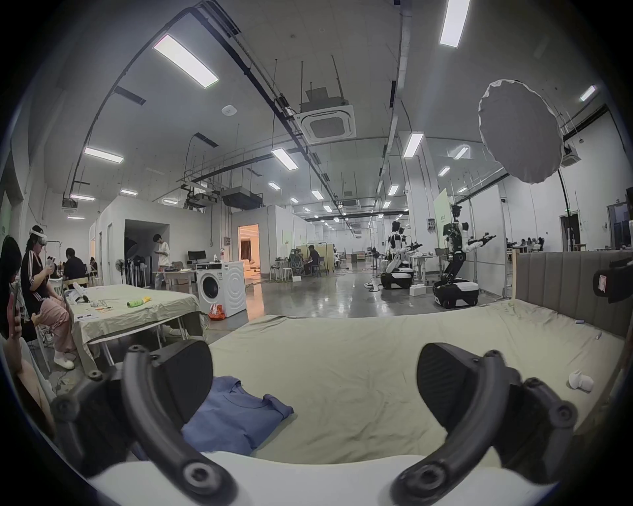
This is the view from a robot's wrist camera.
For this image, determine the depth of the point at 279,300. (Unit: meters) Answer in a sentence. -> In camera coordinates, the point at 279,300 has a depth of 3.79 metres.
Of the point at 385,303 and the point at 454,157, which has the smaller depth? Answer in a sentence. -> Of the point at 385,303 and the point at 454,157, the lower depth value goes to the point at 385,303.
I'd like the distance from the camera to the point at 420,242. (Unit: meters) Answer in a sentence. -> The point at 420,242 sits 5.71 metres from the camera.
How far is the point at 455,143 away from the point at 279,300, in meters? Answer in a sentence. -> The 3D distance between the point at 455,143 and the point at 279,300 comes to 8.70 metres.
Tell me which of the point at 176,311 and the point at 455,143 is more distant from the lens. Answer in a sentence. -> Seen from the camera, of the point at 176,311 and the point at 455,143 the further one is the point at 455,143.
